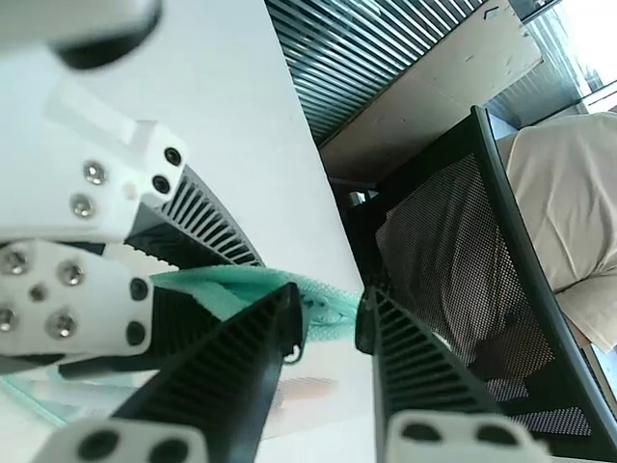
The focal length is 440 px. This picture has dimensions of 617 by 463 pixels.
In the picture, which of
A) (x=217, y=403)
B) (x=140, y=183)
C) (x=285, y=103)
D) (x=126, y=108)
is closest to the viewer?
(x=217, y=403)

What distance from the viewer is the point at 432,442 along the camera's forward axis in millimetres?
71

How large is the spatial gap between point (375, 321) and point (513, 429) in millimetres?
44

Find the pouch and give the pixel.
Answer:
[242, 290]

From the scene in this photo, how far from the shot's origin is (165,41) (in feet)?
1.28

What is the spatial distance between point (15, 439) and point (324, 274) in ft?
0.93

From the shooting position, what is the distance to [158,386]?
87 millimetres

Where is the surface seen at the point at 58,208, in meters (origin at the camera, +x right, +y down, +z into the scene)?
(-0.055, -0.004, 0.100)

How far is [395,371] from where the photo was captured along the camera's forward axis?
0.301ft

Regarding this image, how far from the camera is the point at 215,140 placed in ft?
1.30

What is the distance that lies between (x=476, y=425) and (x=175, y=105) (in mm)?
359

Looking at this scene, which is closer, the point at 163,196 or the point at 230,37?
the point at 163,196

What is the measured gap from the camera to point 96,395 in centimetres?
26.1

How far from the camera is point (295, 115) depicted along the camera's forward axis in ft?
1.65

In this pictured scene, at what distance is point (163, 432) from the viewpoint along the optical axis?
0.237 feet

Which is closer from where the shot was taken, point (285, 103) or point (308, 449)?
point (308, 449)

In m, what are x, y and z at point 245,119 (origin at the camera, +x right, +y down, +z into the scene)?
(-0.057, -0.105, 0.435)

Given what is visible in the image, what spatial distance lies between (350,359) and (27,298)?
375 mm
